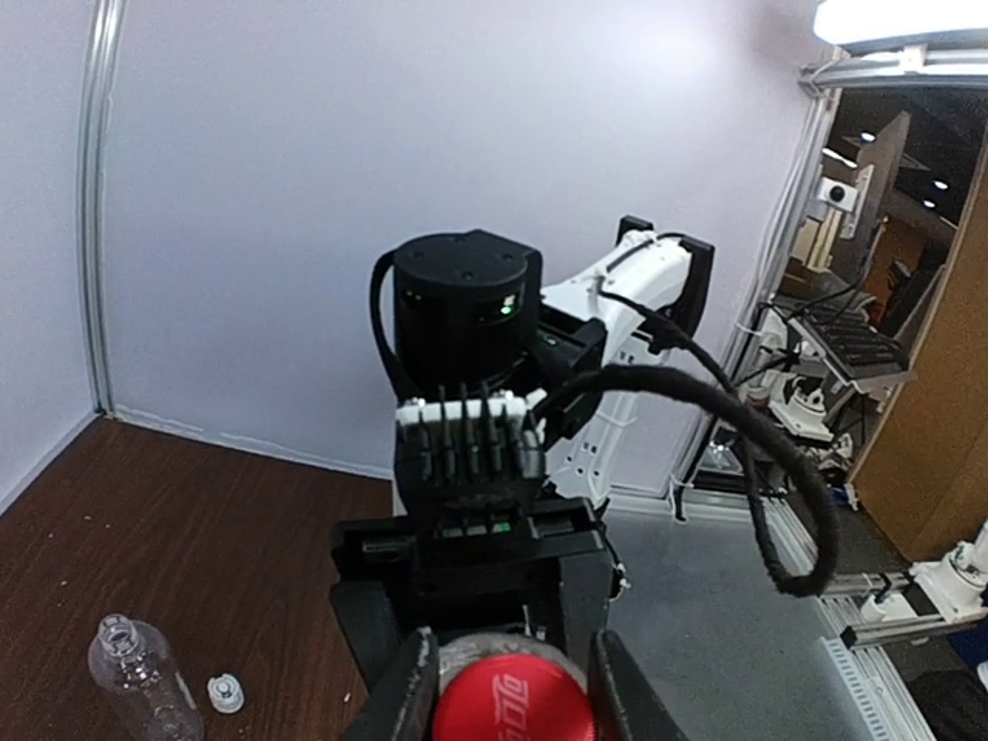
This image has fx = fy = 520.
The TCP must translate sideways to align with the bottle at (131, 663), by 0.264 m to the left.
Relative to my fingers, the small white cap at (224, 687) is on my left.
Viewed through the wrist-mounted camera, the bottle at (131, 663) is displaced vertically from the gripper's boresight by 0.198 m down.
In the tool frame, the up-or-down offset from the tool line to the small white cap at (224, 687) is 0.325 m down.
